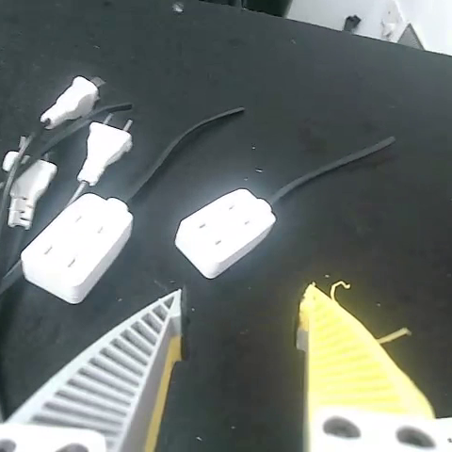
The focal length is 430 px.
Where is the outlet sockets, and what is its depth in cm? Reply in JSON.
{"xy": [225, 233], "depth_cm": 21.6}
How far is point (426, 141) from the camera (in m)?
0.337
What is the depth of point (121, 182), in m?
0.243
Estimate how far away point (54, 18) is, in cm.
32.0
